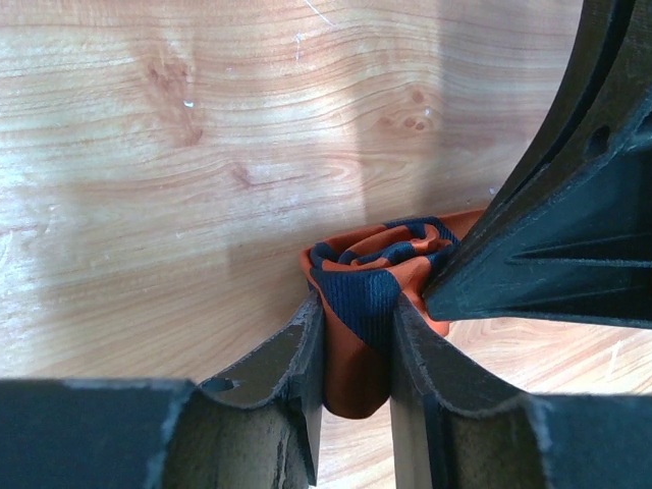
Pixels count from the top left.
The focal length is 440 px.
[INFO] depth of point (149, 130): 13.4 cm
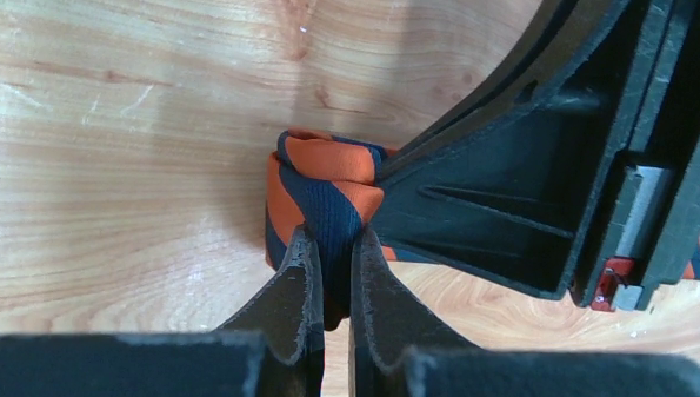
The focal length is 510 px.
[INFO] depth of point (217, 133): 17.9 cm
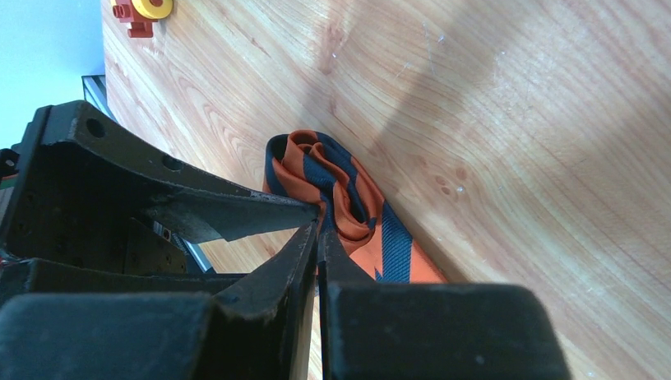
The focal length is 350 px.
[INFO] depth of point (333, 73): 18.6 cm
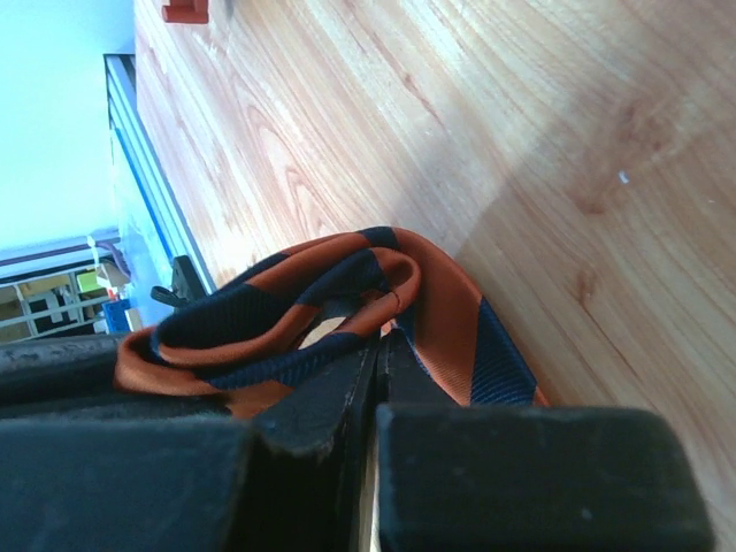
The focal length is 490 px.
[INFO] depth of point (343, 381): 10.0 cm
